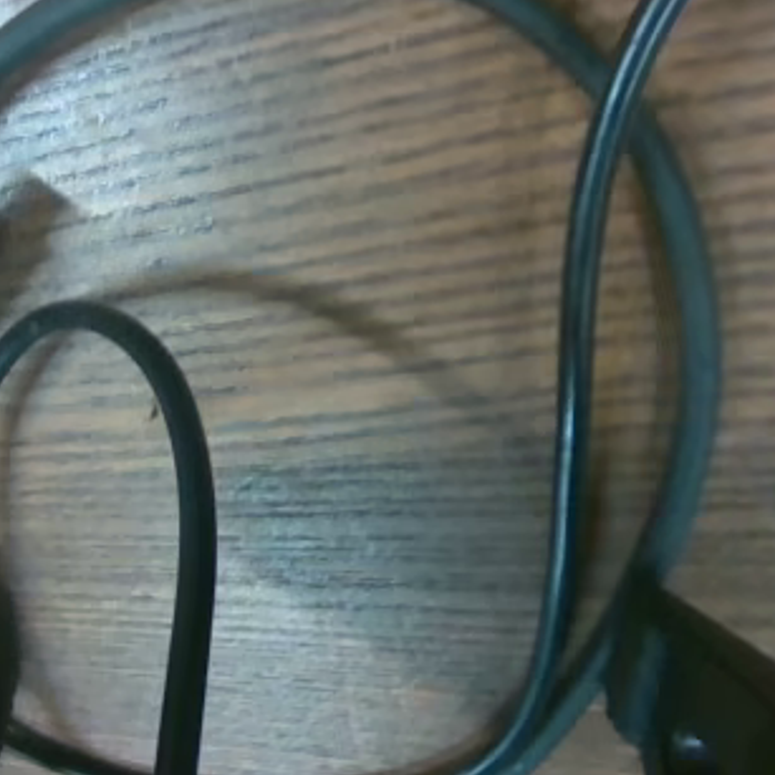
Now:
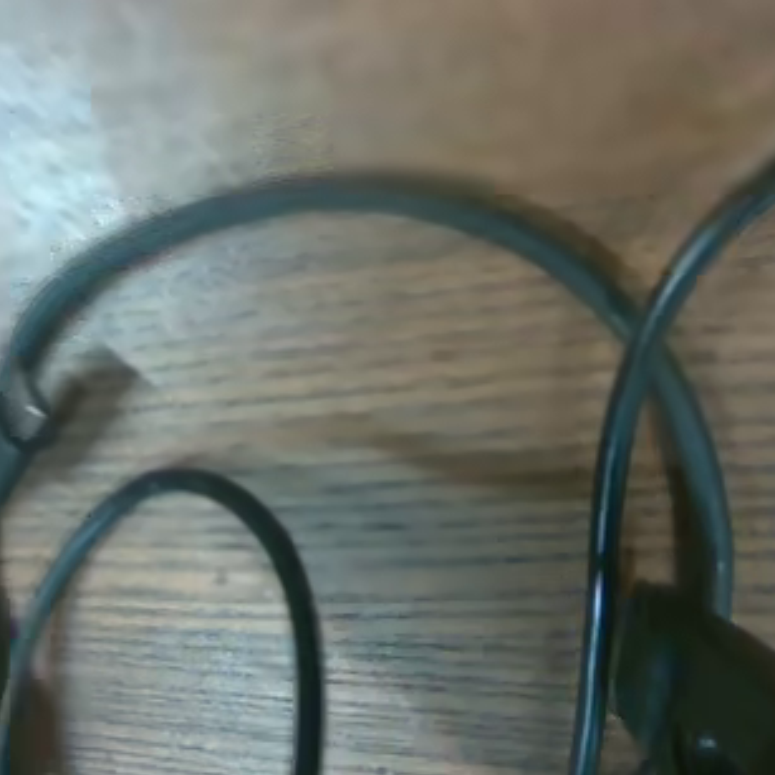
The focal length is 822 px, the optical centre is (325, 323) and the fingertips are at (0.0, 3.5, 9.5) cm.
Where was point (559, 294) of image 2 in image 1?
[502, 37]
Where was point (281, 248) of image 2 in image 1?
[184, 18]
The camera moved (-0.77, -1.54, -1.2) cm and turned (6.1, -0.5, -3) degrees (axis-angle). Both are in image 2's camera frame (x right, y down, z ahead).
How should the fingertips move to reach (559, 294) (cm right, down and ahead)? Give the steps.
Same point in image 1: (502, 37)
Lens distortion: small
Corrected for the turn = (502, 37) rotated by (-6.1, 0.5, 3) degrees = (516, 141)
Disparity in y = 141 − 294 = -153 px
Pixels from centre = 141 − 323 = -182 px
Depth = (focal length × move down − pixels from centre × move ahead) ÷ disparity = (822 × (-1.54) − (-182) × (-1.2)) ÷ (-153) = (-1265.88 − 218.4) ÷ (-153) = -1484.28 ÷ (-153) = 9.7 cm
Right of the camera = (x − centre x) × depth ÷ focal length = (559 − 325) × 9.7 ÷ 822 = 2.8 cm
Down from the camera = (y − centre y) × depth ÷ focal length = (294 − 323) × 9.7 ÷ 822 = -0.3 cm
Offset = (right, down, depth) − fingertips = (2.8, -0.3, 9.7) − (0.0, 3.5, 9.5) = (2.8, -3.8, 0.2) cm
If I closed now, would that point be between the fingertips? no
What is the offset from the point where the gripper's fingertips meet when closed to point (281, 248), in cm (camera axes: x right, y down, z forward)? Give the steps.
Same point in image 1: (184, 18)
Lens distortion: small
Corrected for the turn = (184, 18) rotated by (-6.1, 0.5, 3) degrees = (209, 108)
Disparity in y = 108 − 248 = -140 px
Pixels from centre = 108 − 323 = -215 px
Depth = (focal length × move down − pixels from centre × move ahead) ÷ disparity = (822 × (-1.54) − (-215) × (-1.2)) ÷ (-140) = (-1265.88 − 258) ÷ (-140) = -1523.88 ÷ (-140) = 10.9 cm
Right of the camera = (x − centre x) × depth ÷ focal length = (281 − 325) × 10.9 ÷ 822 = -0.6 cm
Down from the camera = (y − centre y) × depth ÷ focal length = (248 − 323) × 10.9 ÷ 822 = -1.0 cm
Offset = (right, down, depth) − fingertips = (-0.6, -1.0, 10.9) − (0.0, 3.5, 9.5) = (-0.6, -4.5, 1.4) cm
If I closed now, would that point be between the fingertips? no
